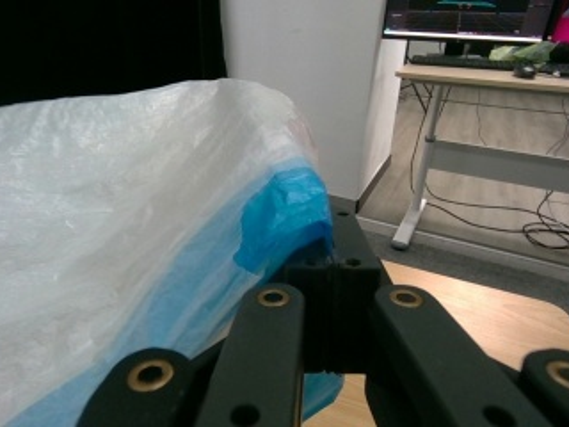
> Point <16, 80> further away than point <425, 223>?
nope
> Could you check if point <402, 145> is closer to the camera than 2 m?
nope
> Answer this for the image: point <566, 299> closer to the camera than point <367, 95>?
yep
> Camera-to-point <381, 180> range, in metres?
2.29 m
